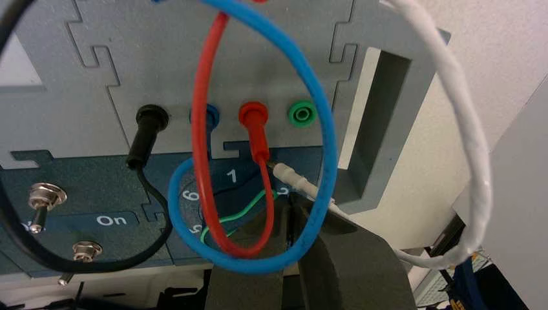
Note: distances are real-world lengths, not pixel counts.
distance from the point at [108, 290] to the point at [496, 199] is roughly 64.0 centimetres
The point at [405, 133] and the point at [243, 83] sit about 9.1 centimetres from each other.
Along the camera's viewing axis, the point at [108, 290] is 52.4 centimetres out.
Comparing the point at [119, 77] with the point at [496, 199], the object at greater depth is the point at [496, 199].
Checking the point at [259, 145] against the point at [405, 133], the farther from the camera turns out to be the point at [405, 133].
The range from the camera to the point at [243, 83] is 12.1 centimetres.
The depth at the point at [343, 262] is 7.3 centimetres.
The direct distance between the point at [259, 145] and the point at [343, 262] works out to 5.4 centimetres.
